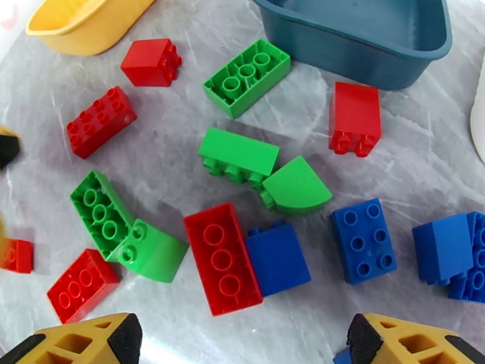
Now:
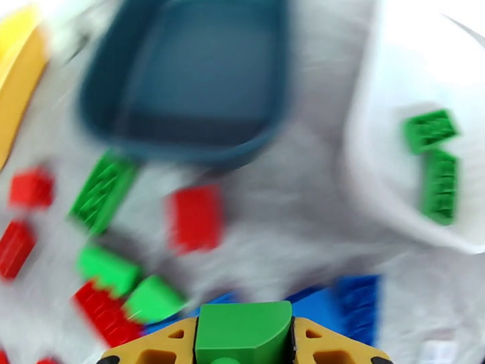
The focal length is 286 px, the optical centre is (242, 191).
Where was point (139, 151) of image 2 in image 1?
[326, 27]
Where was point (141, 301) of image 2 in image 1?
[284, 182]
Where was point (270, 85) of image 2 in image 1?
[412, 39]
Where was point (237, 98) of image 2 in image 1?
[385, 40]
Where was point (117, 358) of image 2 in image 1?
on the gripper
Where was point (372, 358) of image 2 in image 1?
on the gripper
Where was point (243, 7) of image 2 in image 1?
out of view
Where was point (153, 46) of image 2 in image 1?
out of view
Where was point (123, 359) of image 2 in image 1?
on the gripper
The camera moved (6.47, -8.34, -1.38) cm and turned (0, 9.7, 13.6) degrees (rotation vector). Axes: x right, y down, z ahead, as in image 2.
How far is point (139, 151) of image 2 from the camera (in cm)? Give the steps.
Same point in image 1: (326, 27)
Lens distortion: too large to triangulate
Depth by eye: about 16.7 cm
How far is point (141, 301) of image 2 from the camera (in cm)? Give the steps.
Same point in image 1: (284, 182)
Lens distortion: too large to triangulate
Depth by eye: about 17.7 cm
